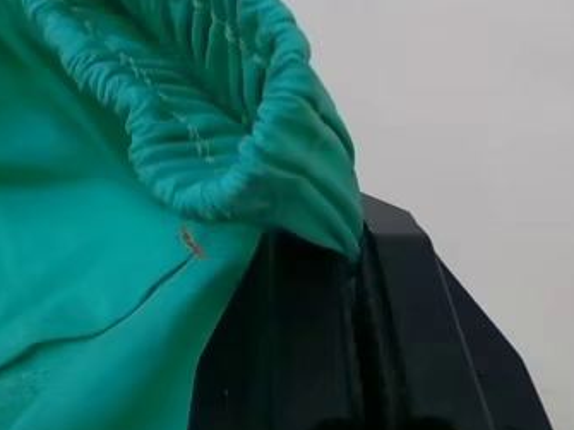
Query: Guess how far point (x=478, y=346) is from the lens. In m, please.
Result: around 0.067 m
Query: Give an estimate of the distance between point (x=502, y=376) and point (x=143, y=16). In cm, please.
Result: around 5.7 cm
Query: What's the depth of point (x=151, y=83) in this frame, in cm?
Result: around 7.9 cm
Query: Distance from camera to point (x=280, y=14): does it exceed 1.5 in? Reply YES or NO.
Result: YES
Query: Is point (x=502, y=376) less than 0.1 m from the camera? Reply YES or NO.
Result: YES
